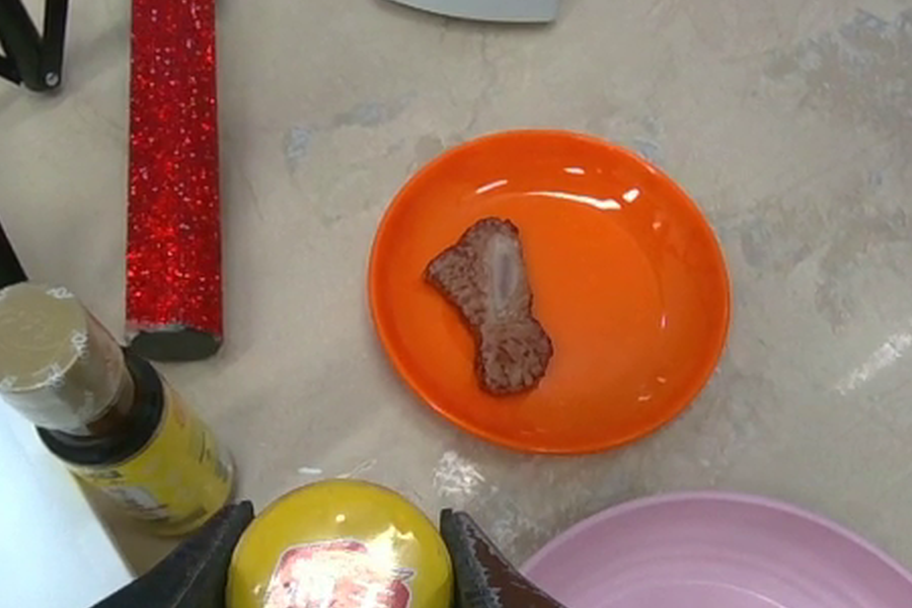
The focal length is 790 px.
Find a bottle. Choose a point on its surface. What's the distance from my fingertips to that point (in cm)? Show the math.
Where the fingertips would meet: at (346, 526), depth ≈ 14.8 cm
Bottle: at (108, 418), depth ≈ 20.3 cm
Ahead = object depth - fingertip depth = 20.3 - 14.8 = 5.5 cm
Right of the fingertips ≈ -6.4 cm
Down from the fingertips ≈ -1.9 cm
Total distance = √(ahead² + right² + down²) = √(5.5² + (-6.4)² + (-1.9)²) = 8.6 cm
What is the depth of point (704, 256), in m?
0.337
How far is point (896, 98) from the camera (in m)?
0.385
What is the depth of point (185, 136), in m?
0.336
